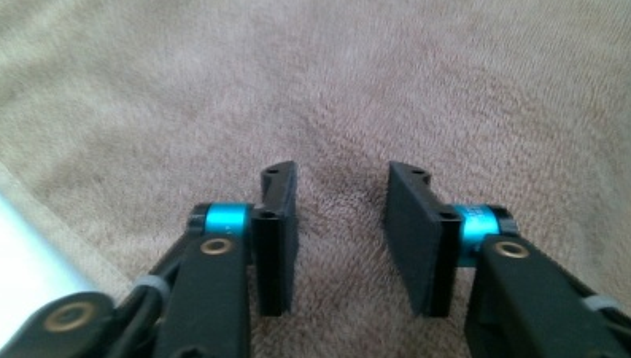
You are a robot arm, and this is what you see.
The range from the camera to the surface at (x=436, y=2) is 0.182m.
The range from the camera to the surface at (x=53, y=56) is 0.165m.
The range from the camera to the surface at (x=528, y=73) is 0.161m.
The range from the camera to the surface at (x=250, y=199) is 0.127m.
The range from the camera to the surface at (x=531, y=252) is 0.070m.
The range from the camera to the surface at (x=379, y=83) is 0.162m.
